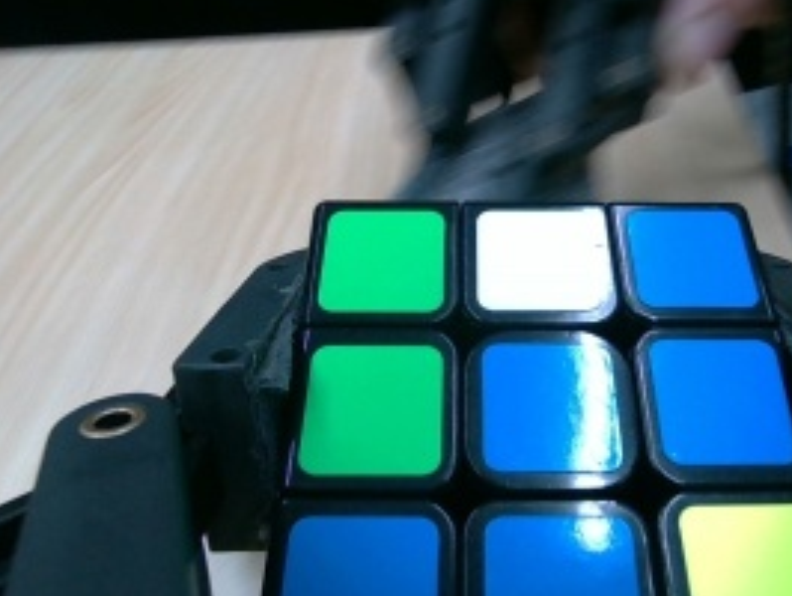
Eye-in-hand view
The breadth of the cube is about 1.8cm.
